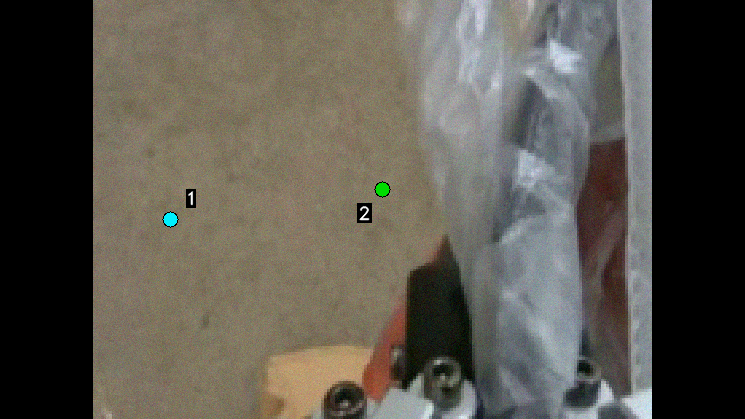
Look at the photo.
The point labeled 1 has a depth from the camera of 49.2 cm.
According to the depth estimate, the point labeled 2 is 54.2 cm from the camera.
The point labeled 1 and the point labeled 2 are 20.9 cm apart.
